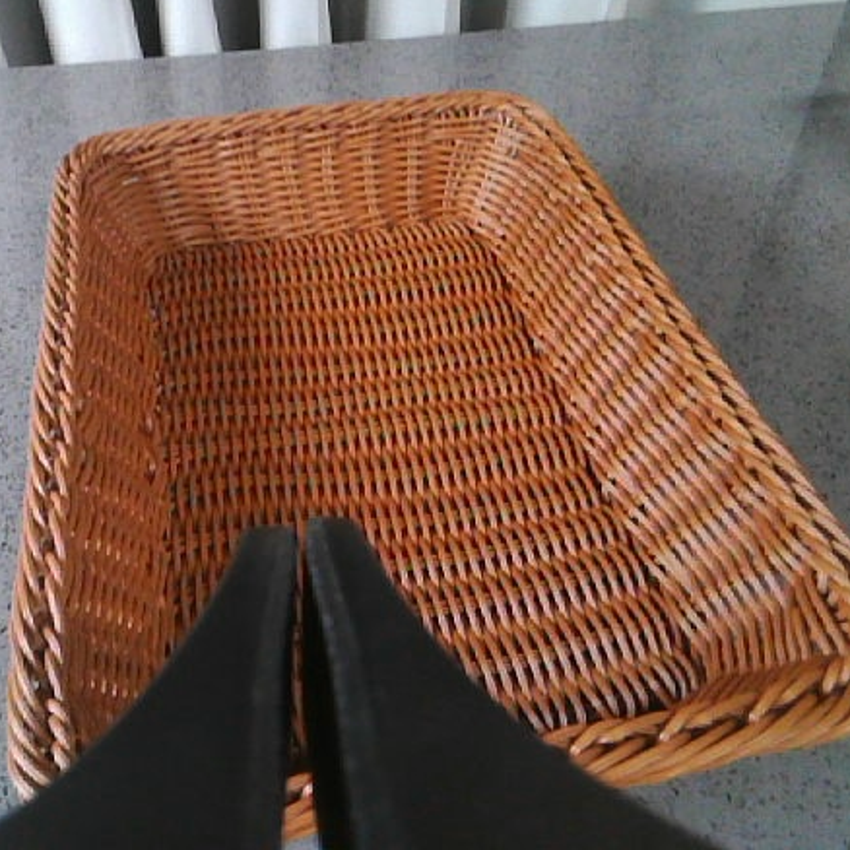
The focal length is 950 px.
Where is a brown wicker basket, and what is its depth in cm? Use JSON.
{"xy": [86, 307], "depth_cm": 38.5}
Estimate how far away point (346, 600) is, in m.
0.090
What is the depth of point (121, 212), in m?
0.460
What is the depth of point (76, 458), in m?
0.317
